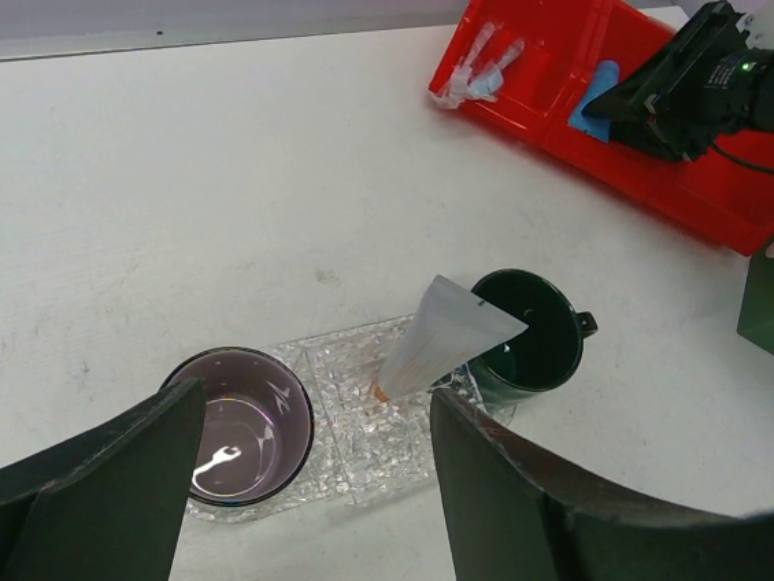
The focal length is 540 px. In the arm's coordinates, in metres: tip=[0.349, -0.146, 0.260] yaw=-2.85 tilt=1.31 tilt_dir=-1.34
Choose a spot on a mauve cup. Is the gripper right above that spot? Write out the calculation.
Mauve cup: at (258, 435)
Spot straight below the gripper: (247, 495)
Error right in the picture ≈ 0.005 m
Error up in the picture ≈ 0.042 m
Picture right, in the arm's axes = (cos(yaw), sin(yaw)) = (cos(-2.85), sin(-2.85)) = (-0.958, -0.287)
Picture up, in the arm's axes = (-sin(yaw), cos(yaw)) = (0.287, -0.958)
Move = error right × picture right + error up × picture up = 0.005 × (-0.958, -0.287) + 0.042 × (0.287, -0.958) = (0.007, -0.042) m
New position = tip + move = (0.349, -0.146) + (0.007, -0.042) = (0.356, -0.188) m
Distance to move = √(0.007² + (-0.042)²) = 0.043 m
Lined up (within 0.02 m)? 0.043 ≥ 0.02, so no
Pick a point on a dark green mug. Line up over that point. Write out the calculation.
Dark green mug: at (532, 363)
Spot straight below the gripper: (247, 495)
Error right in the picture ≈ 0.207 m
Error up in the picture ≈ 0.105 m
Picture right, in the arm's axes = (cos(yaw), sin(yaw)) = (cos(-2.85), sin(-2.85)) = (-0.958, -0.287)
Picture up, in the arm's axes = (-sin(yaw), cos(yaw)) = (0.287, -0.958)
Move = error right × picture right + error up × picture up = 0.207 × (-0.958, -0.287) + 0.105 × (0.287, -0.958) = (-0.168, -0.160) m
New position = tip + move = (0.349, -0.146) + (-0.168, -0.160) = (0.181, -0.306) m
Distance to move = √((-0.168)² + (-0.160)²) = 0.232 m
Lined up before the move (within 0.02 m)? 0.232 ≥ 0.02, so no
